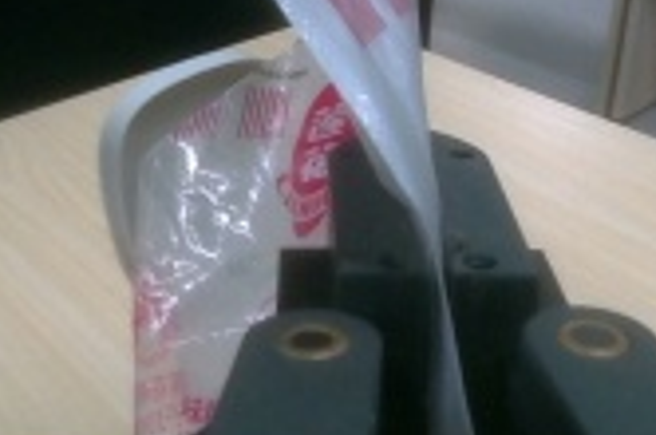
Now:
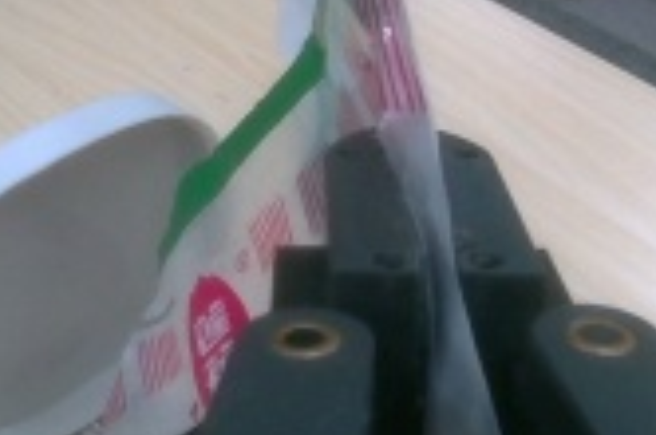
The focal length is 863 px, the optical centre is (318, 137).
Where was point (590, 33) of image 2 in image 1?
hidden
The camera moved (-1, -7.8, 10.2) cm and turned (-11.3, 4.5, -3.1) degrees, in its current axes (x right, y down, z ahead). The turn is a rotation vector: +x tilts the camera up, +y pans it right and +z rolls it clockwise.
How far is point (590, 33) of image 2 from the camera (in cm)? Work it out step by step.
Same point in image 1: hidden, so can't triangulate
Depth by eye ≈ 180.4 cm
